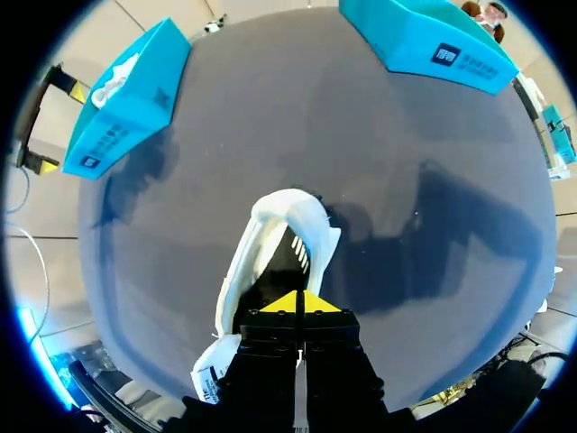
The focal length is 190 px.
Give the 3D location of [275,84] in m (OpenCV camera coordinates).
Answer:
(-0.041, -0.220, 0.244)

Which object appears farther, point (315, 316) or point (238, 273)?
point (238, 273)

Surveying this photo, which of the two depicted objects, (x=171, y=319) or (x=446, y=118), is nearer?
(x=446, y=118)

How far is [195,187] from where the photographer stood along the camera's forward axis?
0.25 meters

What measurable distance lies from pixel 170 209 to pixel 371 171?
0.30m

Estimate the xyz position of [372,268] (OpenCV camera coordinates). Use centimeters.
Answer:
(8.9, 5.8, 22.0)

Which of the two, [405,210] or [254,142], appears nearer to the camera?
[405,210]

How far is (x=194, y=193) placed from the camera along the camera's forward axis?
24.7 centimetres

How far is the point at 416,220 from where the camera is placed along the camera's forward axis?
217mm

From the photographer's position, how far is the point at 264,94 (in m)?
0.24

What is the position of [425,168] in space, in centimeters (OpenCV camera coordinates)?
(17.4, -7.6, 21.8)

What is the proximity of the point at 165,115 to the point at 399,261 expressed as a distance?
0.45 meters

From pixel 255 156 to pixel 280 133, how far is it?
0.05 metres

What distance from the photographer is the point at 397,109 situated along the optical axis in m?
0.23

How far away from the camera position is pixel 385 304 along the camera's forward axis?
0.708 feet

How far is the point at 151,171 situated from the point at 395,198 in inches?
15.74

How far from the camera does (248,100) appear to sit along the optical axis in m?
0.25

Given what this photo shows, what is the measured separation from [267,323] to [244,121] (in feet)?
0.88

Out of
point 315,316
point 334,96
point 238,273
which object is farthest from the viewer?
point 334,96

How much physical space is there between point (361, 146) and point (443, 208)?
0.15 meters

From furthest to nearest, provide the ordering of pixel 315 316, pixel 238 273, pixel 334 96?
pixel 334 96 → pixel 238 273 → pixel 315 316

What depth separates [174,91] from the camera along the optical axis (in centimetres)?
25.5

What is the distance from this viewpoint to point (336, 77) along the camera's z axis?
235mm
